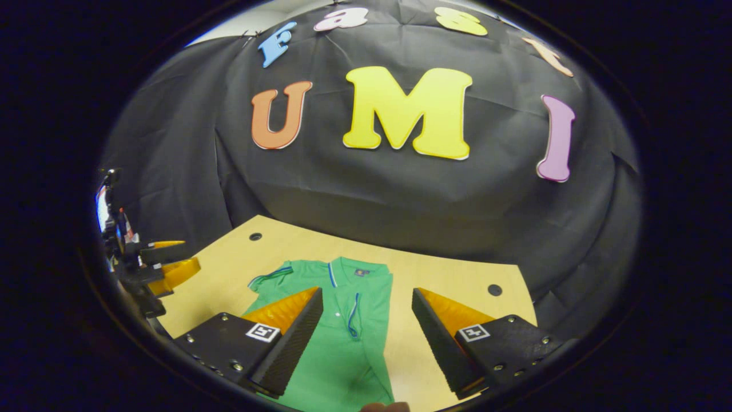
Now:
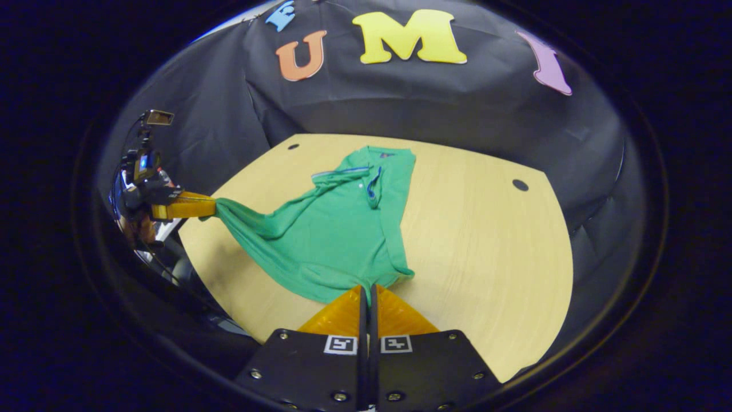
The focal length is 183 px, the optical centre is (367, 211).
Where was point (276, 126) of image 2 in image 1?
[239, 198]
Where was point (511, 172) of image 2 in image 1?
[486, 276]
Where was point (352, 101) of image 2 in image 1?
[324, 194]
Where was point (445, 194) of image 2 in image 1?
hidden
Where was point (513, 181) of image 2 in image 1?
[488, 287]
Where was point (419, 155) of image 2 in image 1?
[396, 272]
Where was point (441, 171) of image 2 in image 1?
hidden
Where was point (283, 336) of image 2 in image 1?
on the gripper
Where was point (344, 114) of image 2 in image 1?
[313, 207]
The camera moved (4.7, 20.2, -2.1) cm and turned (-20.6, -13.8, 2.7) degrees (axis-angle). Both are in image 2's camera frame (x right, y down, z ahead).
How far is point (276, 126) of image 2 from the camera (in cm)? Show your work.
Match in image 1: (239, 198)
Lens distortion: too large to triangulate
Depth by eye ≈ 82.6 cm
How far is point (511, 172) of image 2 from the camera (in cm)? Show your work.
Match in image 1: (486, 276)
Lens distortion: too large to triangulate
Depth by eye ≈ 42.1 cm
